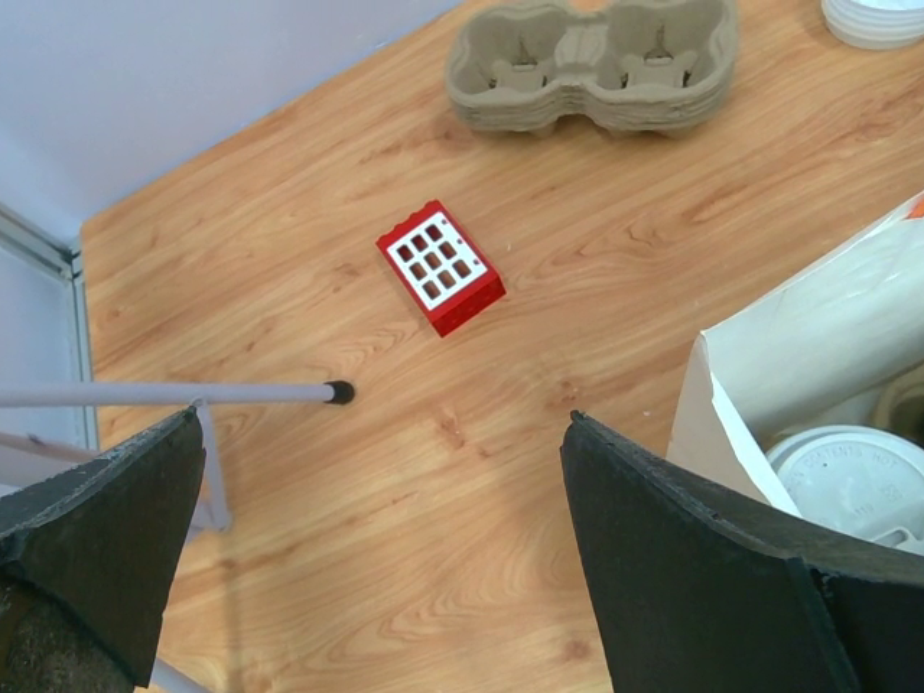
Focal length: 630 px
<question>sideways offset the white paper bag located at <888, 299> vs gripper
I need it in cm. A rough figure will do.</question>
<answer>18 cm to the right.</answer>
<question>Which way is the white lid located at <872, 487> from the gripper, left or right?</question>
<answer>Right.</answer>
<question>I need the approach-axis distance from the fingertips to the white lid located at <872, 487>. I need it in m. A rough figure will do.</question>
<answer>Approximately 0.05 m.</answer>
